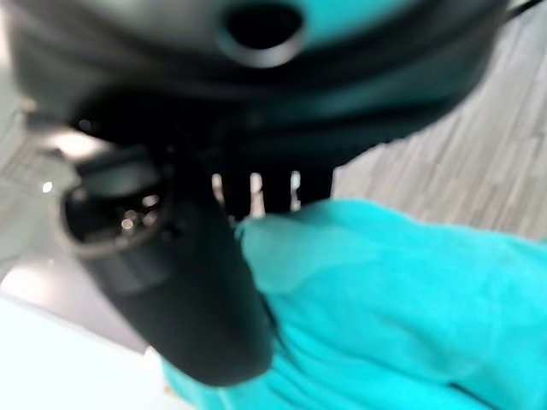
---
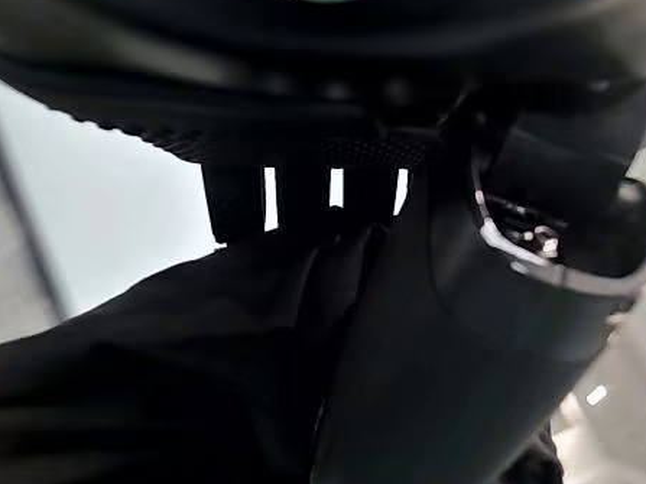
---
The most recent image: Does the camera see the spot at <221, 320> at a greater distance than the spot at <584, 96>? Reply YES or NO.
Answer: YES
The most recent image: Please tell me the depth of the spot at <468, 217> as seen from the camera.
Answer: 6.3cm
